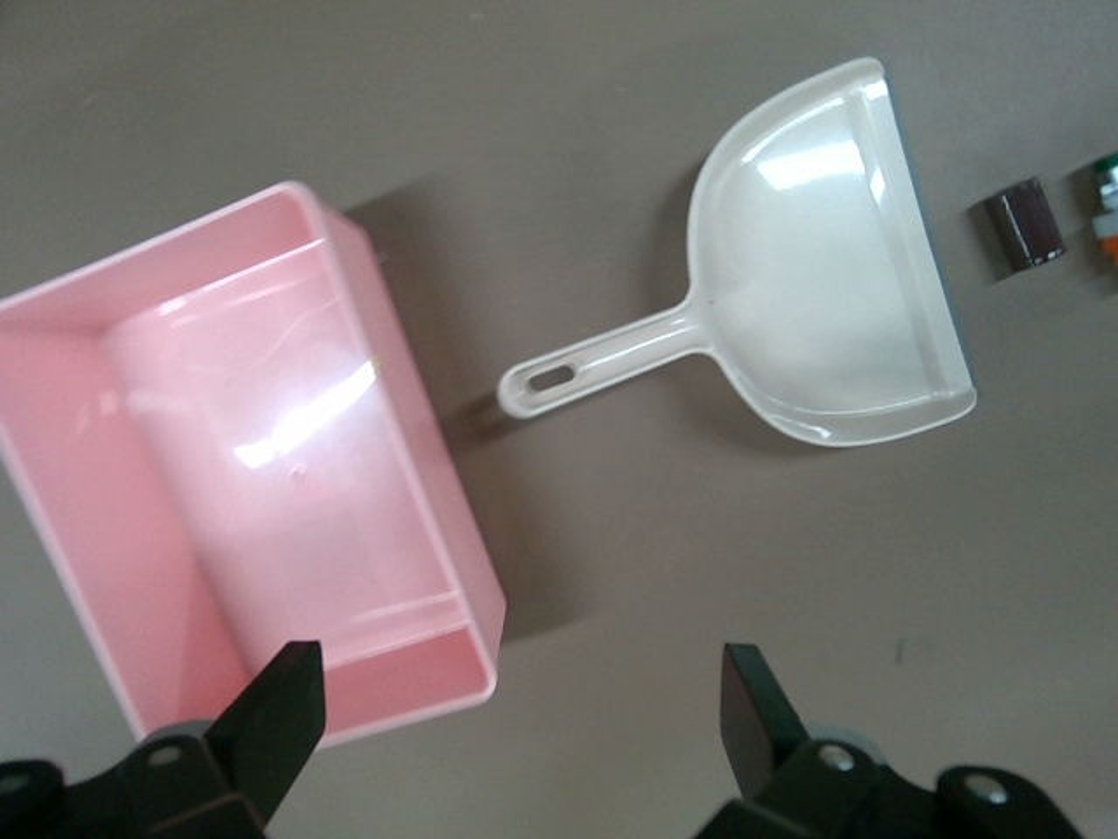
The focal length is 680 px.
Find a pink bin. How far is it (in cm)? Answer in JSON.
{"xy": [231, 464], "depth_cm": 50.4}
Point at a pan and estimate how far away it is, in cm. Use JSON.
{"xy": [816, 305], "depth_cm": 45.5}
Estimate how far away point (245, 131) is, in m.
0.47
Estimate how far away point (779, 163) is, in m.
0.44
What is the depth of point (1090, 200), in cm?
43.6
